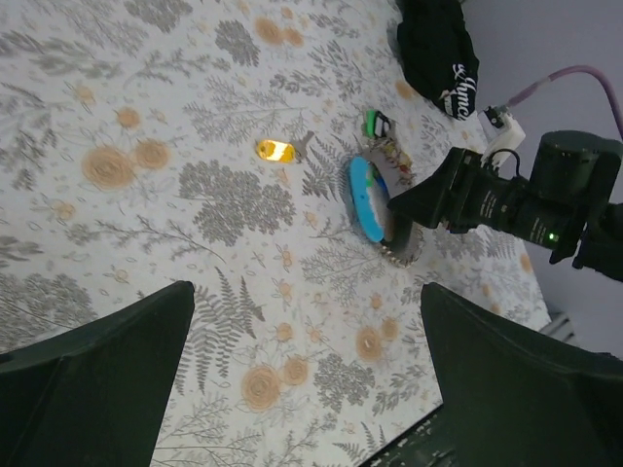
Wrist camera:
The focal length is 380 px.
the spot at (430, 340) depth estimate = 13.7 centimeters.
depth difference (the spot at (429, 408) farther than the spot at (525, 427)) = 39.8 centimeters.
the spot at (584, 99) camera distance = 70.0 centimeters.
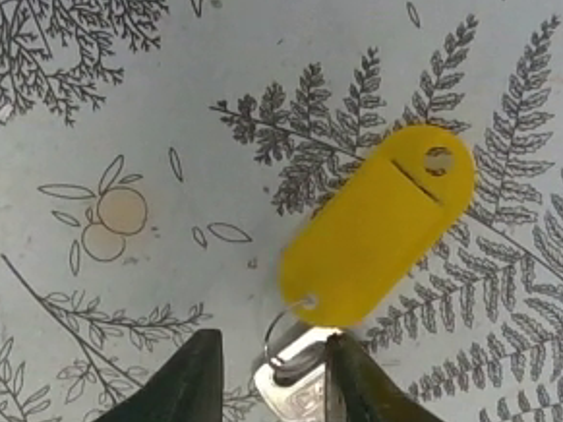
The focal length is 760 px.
the spot at (337, 231) depth estimate = 15.6 centimeters.
the spot at (451, 314) camera distance = 17.0 centimeters.
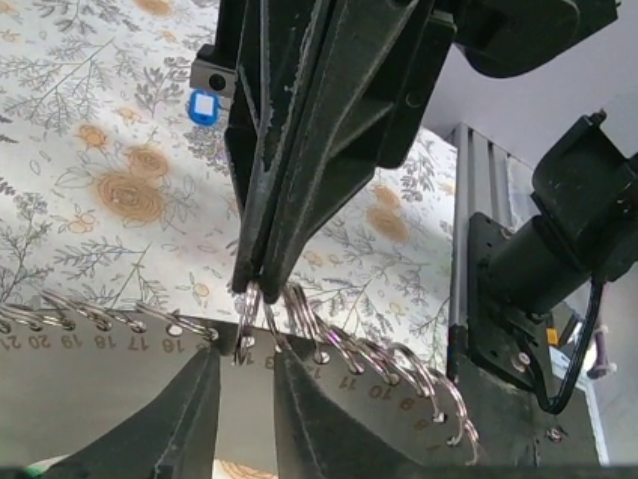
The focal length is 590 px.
the spot at (307, 107) depth estimate = 14.2 centimeters.
the spot at (637, 187) camera distance = 38.8 centimeters.
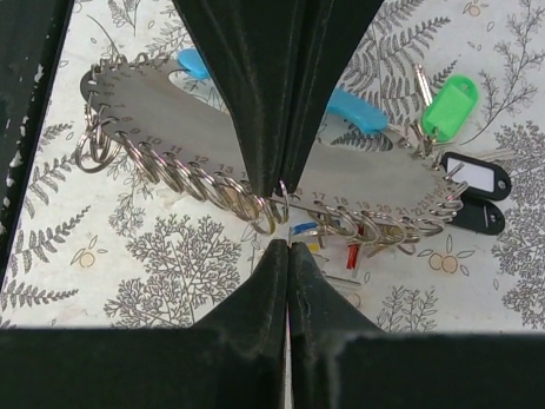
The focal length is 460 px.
the spot at (27, 311) depth estimate = 23.1 centimeters.
the spot at (434, 39) camera distance = 27.8 centimeters.
